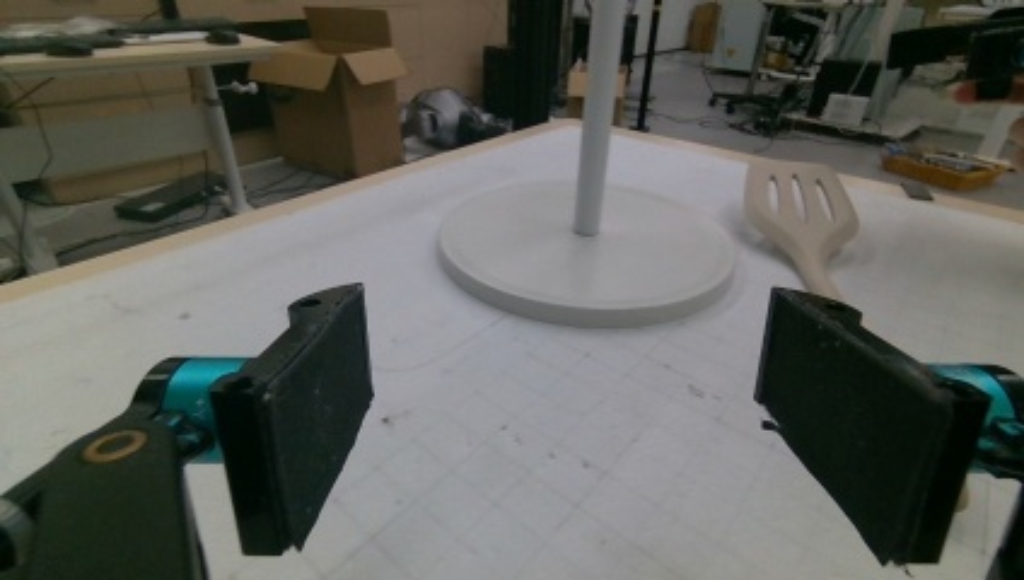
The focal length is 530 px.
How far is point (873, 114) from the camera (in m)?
2.908
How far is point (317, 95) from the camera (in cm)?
211.8
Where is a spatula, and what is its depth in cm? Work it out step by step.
Location: (803, 213)
Endpoints: (745, 212), (850, 237)
Span in pixels = √((850 − 745)² + (237 − 212)²) = 108 px
Physical span ≈ 7.3 cm
Distance from the camera = focal length × physical span ÷ span in pixels = 530 × 7.3 ÷ 108 = 35.8 cm
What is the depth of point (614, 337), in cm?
29.0
